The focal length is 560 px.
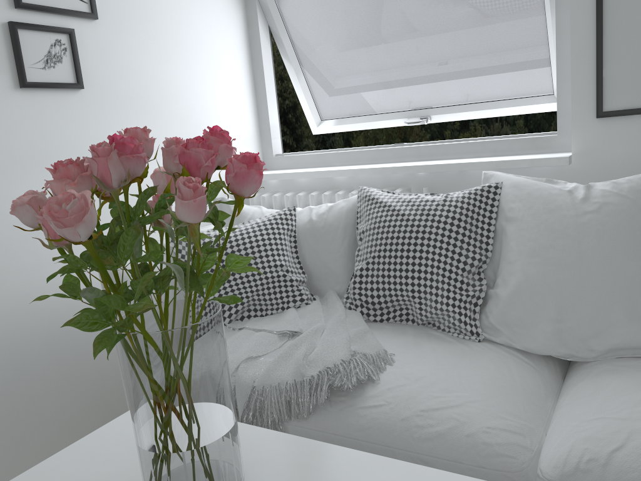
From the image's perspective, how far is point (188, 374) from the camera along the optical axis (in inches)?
32.1

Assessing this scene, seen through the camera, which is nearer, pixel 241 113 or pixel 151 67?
pixel 151 67

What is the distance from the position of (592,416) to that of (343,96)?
203 centimetres

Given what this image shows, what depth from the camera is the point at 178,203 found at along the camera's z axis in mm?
690

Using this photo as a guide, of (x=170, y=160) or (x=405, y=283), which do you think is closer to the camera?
(x=170, y=160)

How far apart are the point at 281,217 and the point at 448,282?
64 cm

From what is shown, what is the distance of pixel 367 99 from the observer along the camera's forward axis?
2775mm

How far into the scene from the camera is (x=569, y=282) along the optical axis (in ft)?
4.79

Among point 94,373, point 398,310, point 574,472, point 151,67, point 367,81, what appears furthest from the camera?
point 367,81

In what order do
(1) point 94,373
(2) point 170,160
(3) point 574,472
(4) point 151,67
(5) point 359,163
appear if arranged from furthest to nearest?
(5) point 359,163 → (4) point 151,67 → (1) point 94,373 → (3) point 574,472 → (2) point 170,160

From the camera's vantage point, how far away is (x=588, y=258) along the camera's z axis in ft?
4.78

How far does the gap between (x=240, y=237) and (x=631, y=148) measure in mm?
1329

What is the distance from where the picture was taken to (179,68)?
227 centimetres

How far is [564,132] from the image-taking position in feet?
6.70

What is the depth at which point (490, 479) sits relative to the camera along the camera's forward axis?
115 cm

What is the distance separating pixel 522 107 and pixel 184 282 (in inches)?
80.7

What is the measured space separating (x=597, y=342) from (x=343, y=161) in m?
1.41

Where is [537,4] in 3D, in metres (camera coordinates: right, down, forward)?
(0.85, -0.92, 2.17)

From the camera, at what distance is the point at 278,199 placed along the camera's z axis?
2.43 metres

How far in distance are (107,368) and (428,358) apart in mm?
1181

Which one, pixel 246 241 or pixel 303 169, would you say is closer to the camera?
pixel 246 241

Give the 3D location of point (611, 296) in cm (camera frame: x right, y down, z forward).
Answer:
(74, 14, 141)

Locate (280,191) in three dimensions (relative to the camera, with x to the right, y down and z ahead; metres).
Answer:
(-0.18, -0.23, 2.58)
